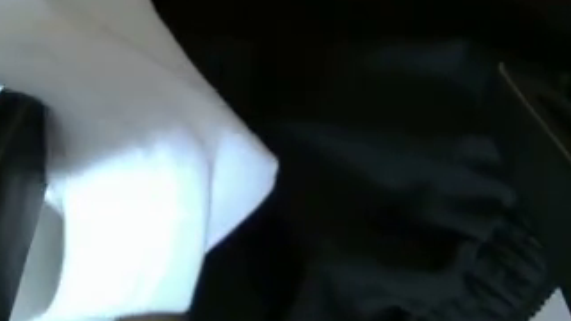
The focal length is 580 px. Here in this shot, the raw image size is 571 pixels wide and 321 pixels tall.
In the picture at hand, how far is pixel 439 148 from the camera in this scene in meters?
0.24

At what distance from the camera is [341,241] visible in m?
0.24

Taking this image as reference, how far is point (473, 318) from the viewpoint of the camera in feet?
0.87

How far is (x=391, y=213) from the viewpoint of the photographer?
249 millimetres

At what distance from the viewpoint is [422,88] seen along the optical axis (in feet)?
0.83

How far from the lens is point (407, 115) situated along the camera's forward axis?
247 mm

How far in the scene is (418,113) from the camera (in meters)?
0.25

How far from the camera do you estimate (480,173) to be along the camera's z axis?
0.24m

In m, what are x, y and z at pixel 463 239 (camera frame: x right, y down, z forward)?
(0.073, 0.032, 0.249)

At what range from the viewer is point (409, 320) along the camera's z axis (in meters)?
0.26

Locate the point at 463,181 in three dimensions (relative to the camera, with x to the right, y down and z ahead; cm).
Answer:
(7.2, 0.8, 24.4)

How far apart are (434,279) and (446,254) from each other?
1.1 centimetres

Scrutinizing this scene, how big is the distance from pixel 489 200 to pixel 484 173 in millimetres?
12

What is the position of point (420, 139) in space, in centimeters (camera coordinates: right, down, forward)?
(5.5, -0.9, 24.2)
